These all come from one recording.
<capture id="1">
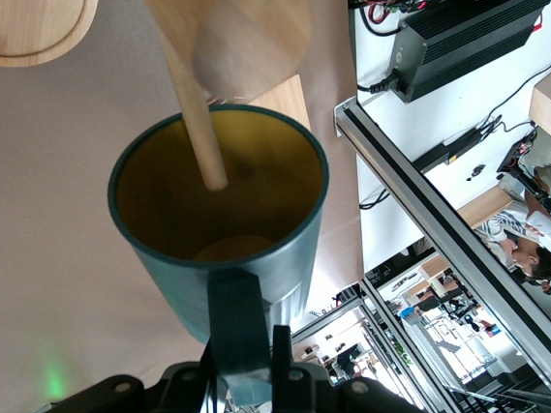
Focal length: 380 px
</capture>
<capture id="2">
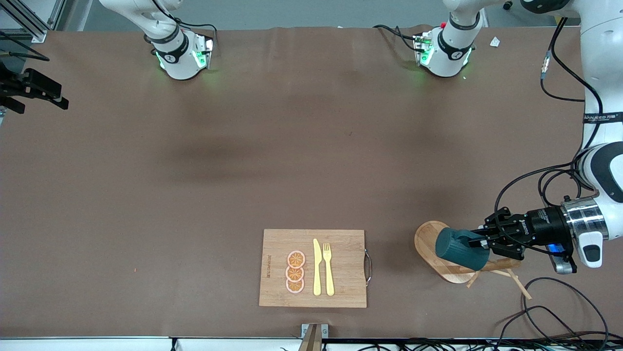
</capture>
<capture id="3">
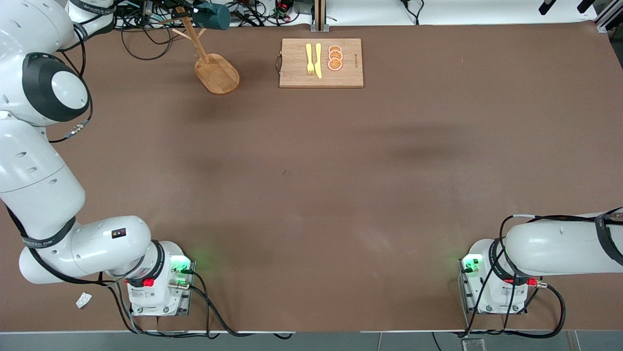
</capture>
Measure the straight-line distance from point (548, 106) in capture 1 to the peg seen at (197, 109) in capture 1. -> ~115.4cm
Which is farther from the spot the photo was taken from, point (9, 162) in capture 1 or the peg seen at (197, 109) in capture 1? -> Point (9, 162) in capture 1
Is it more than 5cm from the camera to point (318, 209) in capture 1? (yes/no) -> Yes
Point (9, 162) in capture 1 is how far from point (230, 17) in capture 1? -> ~37.8cm
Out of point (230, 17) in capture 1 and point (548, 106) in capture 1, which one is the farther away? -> Point (548, 106) in capture 1
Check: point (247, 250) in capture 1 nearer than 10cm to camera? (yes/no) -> No
